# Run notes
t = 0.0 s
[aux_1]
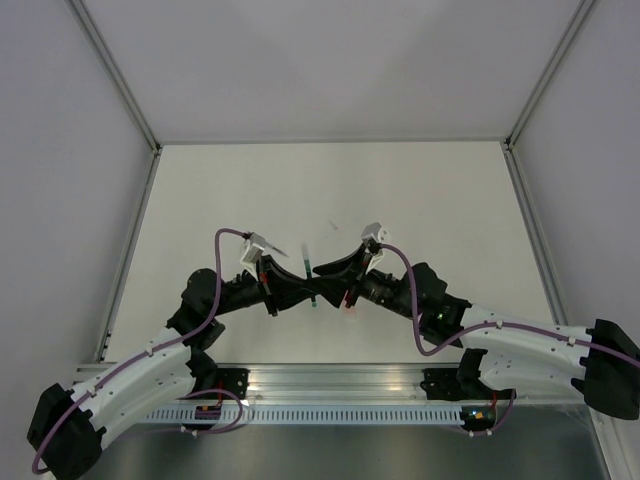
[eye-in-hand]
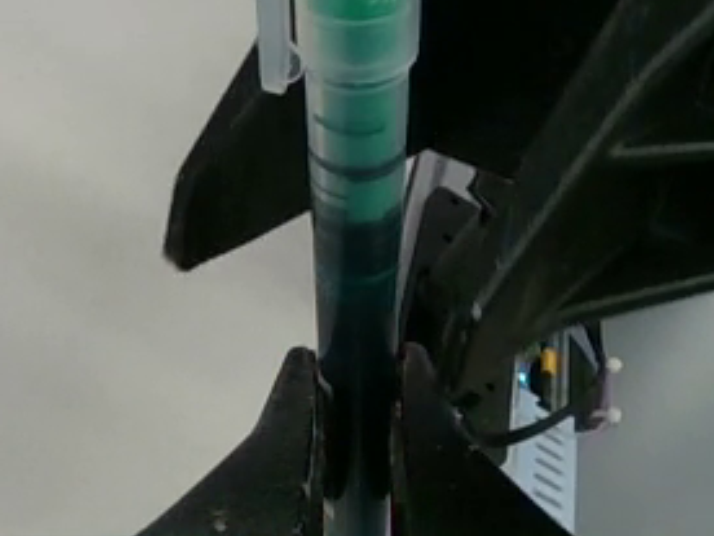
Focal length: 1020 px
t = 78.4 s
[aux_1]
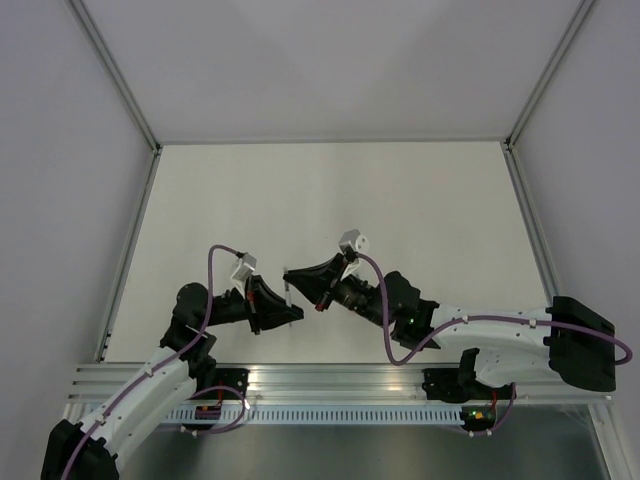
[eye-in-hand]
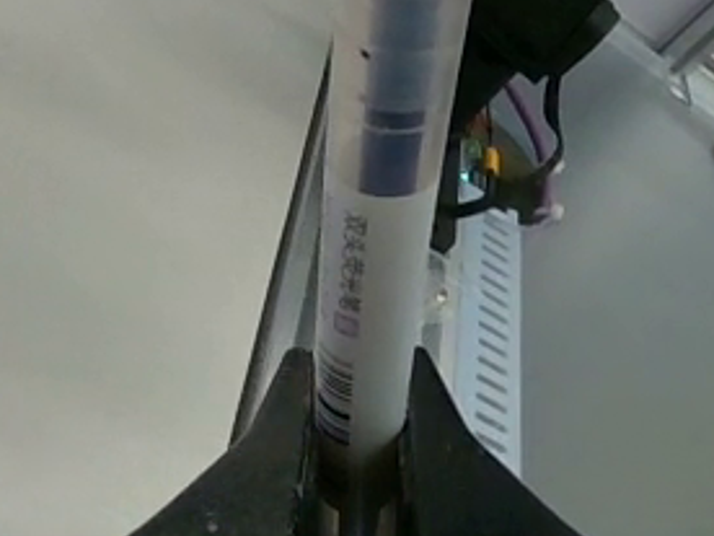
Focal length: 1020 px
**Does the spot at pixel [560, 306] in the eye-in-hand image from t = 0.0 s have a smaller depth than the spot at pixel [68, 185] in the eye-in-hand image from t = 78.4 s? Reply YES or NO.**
YES

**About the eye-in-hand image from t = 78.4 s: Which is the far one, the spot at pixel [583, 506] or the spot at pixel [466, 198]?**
the spot at pixel [466, 198]

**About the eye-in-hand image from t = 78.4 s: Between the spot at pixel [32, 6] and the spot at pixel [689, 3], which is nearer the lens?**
the spot at pixel [32, 6]

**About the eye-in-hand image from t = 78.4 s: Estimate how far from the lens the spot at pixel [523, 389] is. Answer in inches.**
19in

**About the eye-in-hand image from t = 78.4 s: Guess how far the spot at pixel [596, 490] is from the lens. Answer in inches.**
19in

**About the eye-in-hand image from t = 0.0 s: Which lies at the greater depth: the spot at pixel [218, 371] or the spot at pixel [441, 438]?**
the spot at pixel [218, 371]

